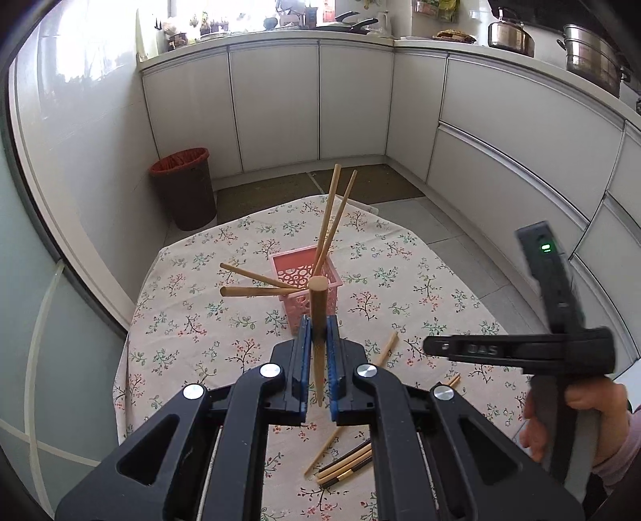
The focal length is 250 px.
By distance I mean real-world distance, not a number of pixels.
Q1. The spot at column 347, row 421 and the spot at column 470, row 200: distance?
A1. 101.9 centimetres.

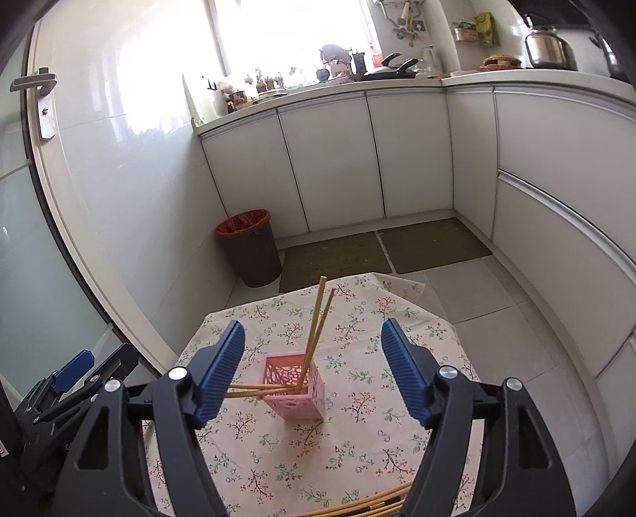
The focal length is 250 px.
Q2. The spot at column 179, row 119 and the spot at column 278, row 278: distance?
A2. 89.1 centimetres.

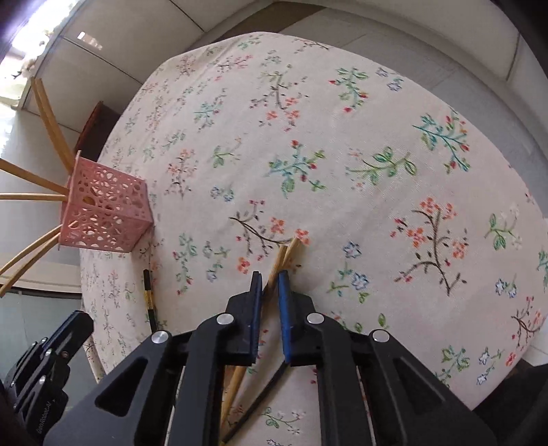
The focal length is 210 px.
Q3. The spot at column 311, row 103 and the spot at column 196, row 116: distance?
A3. 13.7 centimetres.

